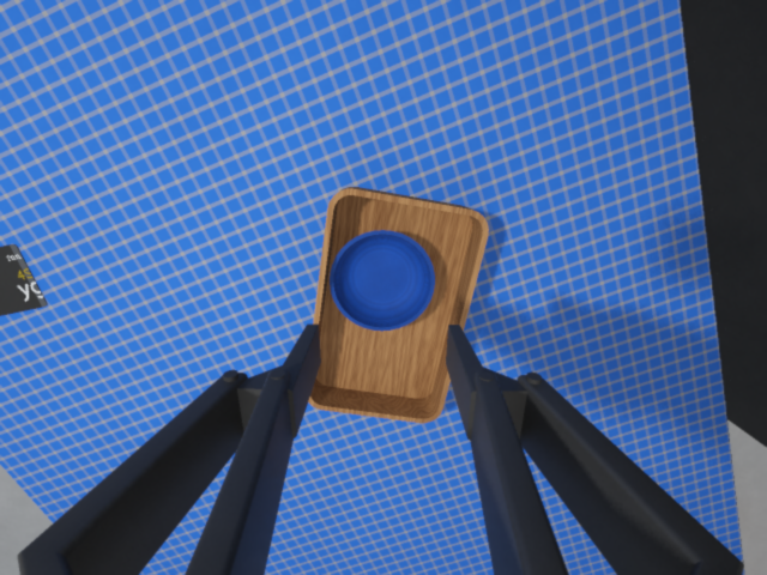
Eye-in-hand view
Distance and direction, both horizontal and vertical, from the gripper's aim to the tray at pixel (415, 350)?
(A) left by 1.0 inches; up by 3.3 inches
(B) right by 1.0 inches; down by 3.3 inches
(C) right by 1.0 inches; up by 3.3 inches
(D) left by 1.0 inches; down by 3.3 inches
(B) right by 1.0 inches; down by 3.3 inches
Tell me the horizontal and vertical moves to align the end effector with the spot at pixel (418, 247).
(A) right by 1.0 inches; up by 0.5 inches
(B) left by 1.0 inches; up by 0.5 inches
(A) right by 1.0 inches; up by 0.5 inches
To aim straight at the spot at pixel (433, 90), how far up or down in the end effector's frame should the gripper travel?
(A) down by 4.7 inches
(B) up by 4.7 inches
(B) up by 4.7 inches
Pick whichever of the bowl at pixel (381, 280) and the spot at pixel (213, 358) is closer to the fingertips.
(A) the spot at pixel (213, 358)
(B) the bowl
(B) the bowl
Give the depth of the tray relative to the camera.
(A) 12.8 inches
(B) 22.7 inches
(A) 12.8 inches
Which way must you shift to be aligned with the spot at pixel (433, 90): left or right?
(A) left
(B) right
(B) right
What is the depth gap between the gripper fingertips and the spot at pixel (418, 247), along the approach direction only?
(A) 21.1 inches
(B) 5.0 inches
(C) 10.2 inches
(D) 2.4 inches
(B) 5.0 inches
